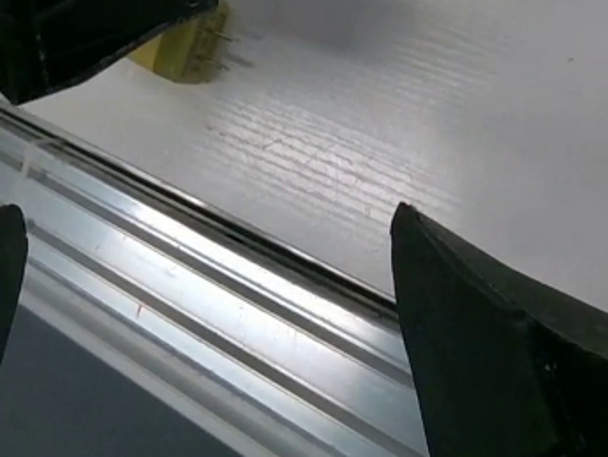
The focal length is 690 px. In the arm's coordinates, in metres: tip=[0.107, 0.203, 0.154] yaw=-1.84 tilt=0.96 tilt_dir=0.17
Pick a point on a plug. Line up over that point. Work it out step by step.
Plug: at (185, 48)
Spot straight below the gripper: (414, 171)
Gap right in the image ≈ -0.094 m
Gap up in the image ≈ 0.051 m
Image right, in the arm's axes = (cos(yaw), sin(yaw)) = (cos(-1.84), sin(-1.84)) = (-0.266, -0.964)
Image up, in the arm's axes = (-sin(yaw), cos(yaw)) = (0.964, -0.266)
Move = gap right × image right + gap up × image up = -0.094 × (-0.266, -0.964) + 0.051 × (0.964, -0.266) = (0.074, 0.077) m
Target = tip + move = (0.107, 0.203) + (0.074, 0.077) = (0.181, 0.280) m
Distance to move = √(0.074² + 0.077²) = 0.107 m
Lined up before the move (within 0.02 m)? 0.107 ≥ 0.02, so no
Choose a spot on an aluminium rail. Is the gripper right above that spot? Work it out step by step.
Aluminium rail: at (180, 284)
Spot straight below the gripper: (414, 171)
Gap right in the image ≈ -0.113 m
Gap up in the image ≈ -0.060 m
Image right, in the arm's axes = (cos(yaw), sin(yaw)) = (cos(-1.84), sin(-1.84)) = (-0.266, -0.964)
Image up, in the arm's axes = (-sin(yaw), cos(yaw)) = (0.964, -0.266)
Move = gap right × image right + gap up × image up = -0.113 × (-0.266, -0.964) + (-0.060) × (0.964, -0.266) = (-0.028, 0.125) m
Target = tip + move = (0.107, 0.203) + (-0.028, 0.125) = (0.079, 0.328) m
Distance to move = √((-0.028)² + 0.125²) = 0.128 m
Lined up (within 0.02 m)? 0.128 ≥ 0.02, so no
